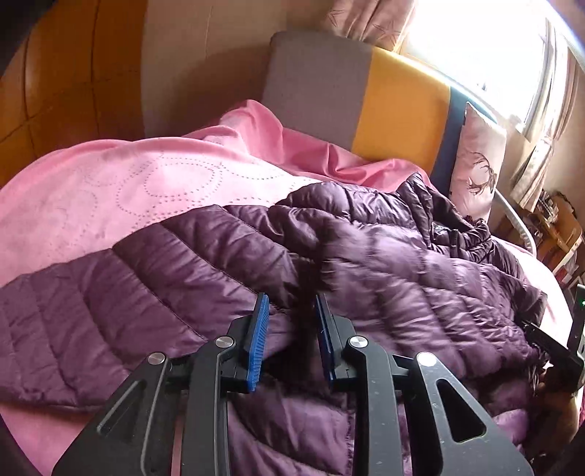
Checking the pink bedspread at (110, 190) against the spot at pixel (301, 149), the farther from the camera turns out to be the spot at pixel (301, 149).
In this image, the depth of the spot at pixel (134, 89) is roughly 81.1 centimetres.
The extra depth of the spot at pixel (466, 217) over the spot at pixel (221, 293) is 59.7 centimetres.
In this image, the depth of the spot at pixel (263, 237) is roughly 18.1 centimetres.
